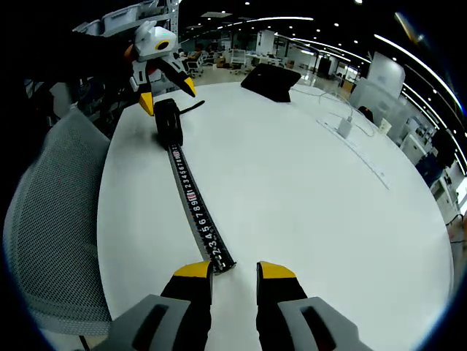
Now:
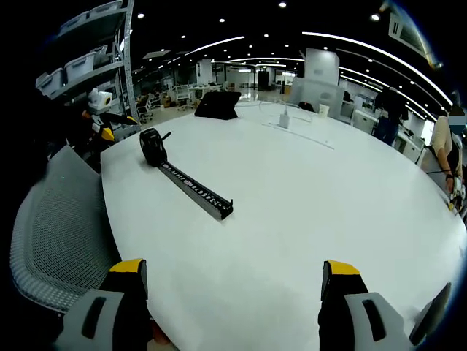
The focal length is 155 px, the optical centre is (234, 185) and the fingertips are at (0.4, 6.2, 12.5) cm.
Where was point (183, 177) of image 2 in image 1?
[187, 178]
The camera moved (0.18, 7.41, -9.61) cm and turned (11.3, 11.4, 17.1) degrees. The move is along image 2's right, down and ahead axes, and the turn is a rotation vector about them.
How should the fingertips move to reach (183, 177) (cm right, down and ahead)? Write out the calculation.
Match in image 1: (187, 178)
Lens distortion: small
Without the rotation = (187, 178) rotated by (-11.3, -11.4, -17.1) degrees = (154, 230)
Shift in y = 230 - 177 = 53 px
Pixels from centre = 230 - 185 = 45 px
Depth = (focal length * move down - pixels from centre * move ahead) / shift = (155 * 7.41 - 45 * (-9.61)) / 53 = (1148.55 - (-432.45)) / 53 = 1581 / 53 = 29.8 cm
Right of the camera ≈ -10.2 cm
Down from the camera ≈ -1.7 cm
From the fingertips = (right, down, depth) - fingertips = (-10.2, -1.7, 29.8) - (0.4, 6.2, 12.5) = (-10.6, -7.9, 17.3) cm
Would the fingertips close on that exact spot? no
